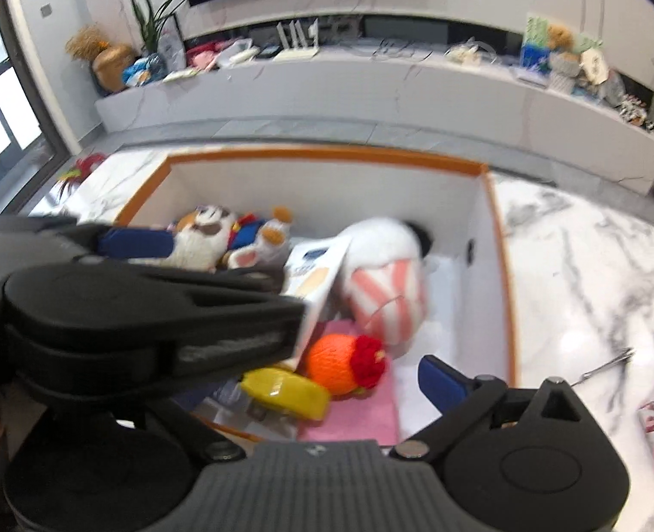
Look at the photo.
How far is point 121,515 from me, looking through this camera, in centimeters? Answer in a sentence.
=> It's about 3.1 cm away.
How far is point 137,468 from me, looking through this camera, in centimeters? Answer in a sentence.
=> It's about 4.3 cm away.
How far is point 74,443 from me, looking through this camera, in centimeters? Answer in a sentence.
=> It's about 4.3 cm away.
